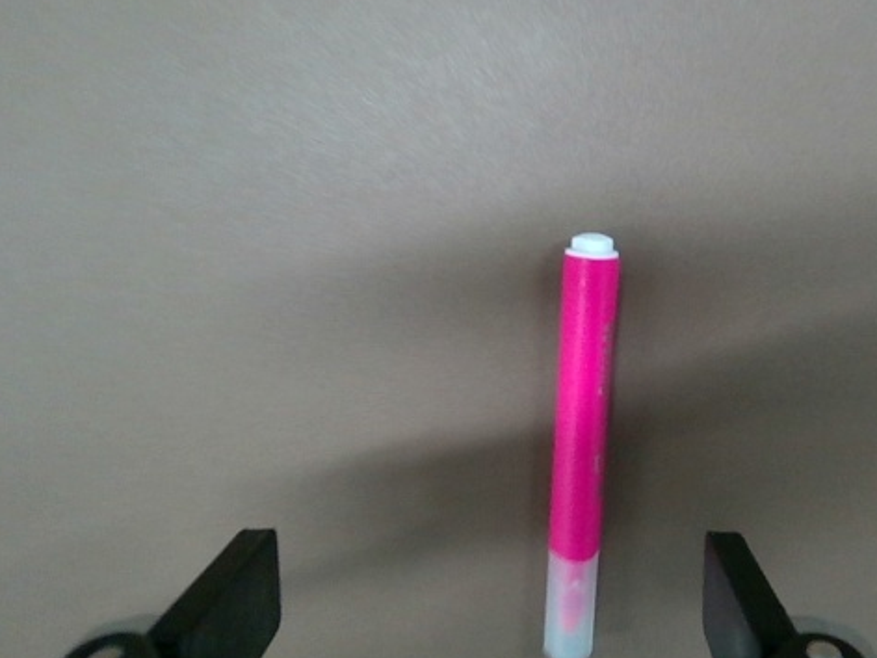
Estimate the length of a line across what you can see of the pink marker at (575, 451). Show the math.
Actual size ≈ 1.5 cm
Edge pixels: (552, 450), (604, 453)
Size in pixels = √((604 − 552)² + (453 − 450)²) = 52 px
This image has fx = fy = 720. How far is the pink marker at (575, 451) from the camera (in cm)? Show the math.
Depth = focal length × actual size / size in pixels = 720 × 1.5 / 52 = 20.8 cm
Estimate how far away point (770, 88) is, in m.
0.202
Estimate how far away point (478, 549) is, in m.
0.224
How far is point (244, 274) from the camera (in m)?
0.208
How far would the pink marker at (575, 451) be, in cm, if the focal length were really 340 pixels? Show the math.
Depth = focal length × actual size / size in pixels = 340 × 1.5 / 52 = 9.8 cm
